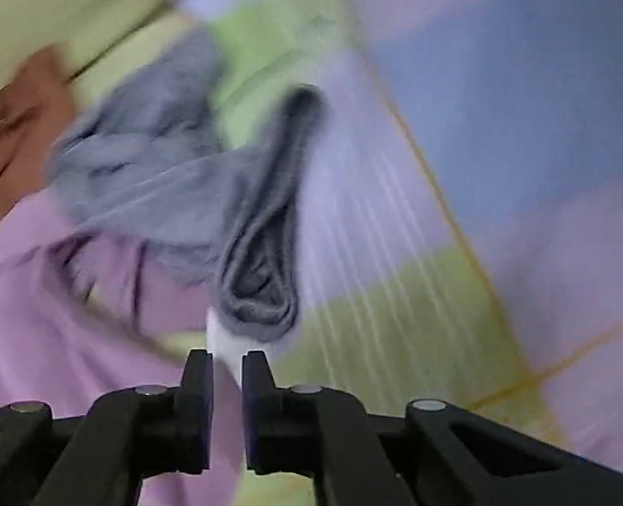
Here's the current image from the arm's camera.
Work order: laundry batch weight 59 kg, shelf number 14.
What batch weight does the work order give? The work order gives a batch weight of 59 kg.
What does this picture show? A black two-jaw gripper is held over a few crumpled pieces of cloth lying on a pastel checked fabric.
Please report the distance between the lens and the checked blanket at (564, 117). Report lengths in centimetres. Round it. 25 centimetres.
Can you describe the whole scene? Grey, pinkish-purple and brown cloths lie crumpled together on the left, on top of a fabric with blue, green and lilac blocks. The right side of the fabric is mostly clear, with thin yellow-orange lines running across it. The dark jaws of a gripper reach in from the bottom edge.
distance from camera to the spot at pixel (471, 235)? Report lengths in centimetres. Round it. 24 centimetres.
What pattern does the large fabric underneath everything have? It has a pattern of large pastel checks.
